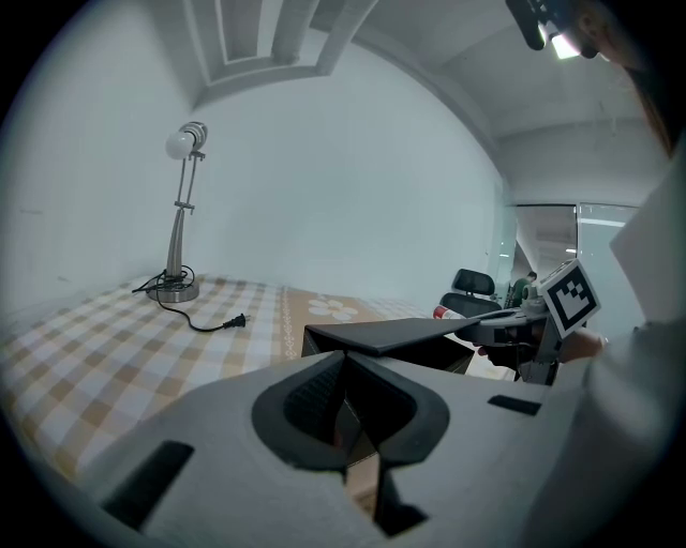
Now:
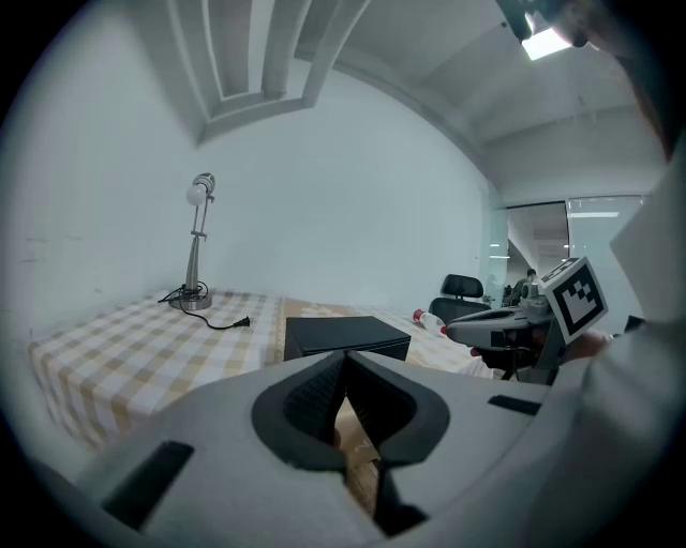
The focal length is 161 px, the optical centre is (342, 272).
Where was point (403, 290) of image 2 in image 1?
[416, 283]
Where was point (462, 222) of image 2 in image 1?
[476, 215]
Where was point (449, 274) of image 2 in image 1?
[461, 269]
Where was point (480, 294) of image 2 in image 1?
[491, 292]
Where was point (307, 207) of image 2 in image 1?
[317, 182]
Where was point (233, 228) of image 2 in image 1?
[228, 203]
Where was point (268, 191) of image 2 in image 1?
[272, 160]
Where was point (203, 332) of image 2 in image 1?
[182, 336]
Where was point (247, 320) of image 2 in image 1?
[241, 319]
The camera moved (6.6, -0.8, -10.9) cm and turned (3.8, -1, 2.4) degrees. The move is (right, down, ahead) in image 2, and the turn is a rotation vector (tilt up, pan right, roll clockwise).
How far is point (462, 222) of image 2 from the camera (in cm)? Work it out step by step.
In image 1: (476, 215)
Lens distortion: too large to triangulate
Estimated depth ≈ 125.9 cm
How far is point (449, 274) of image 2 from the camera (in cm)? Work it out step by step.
In image 1: (461, 269)
Lens distortion: too large to triangulate
Estimated depth ≈ 121.1 cm
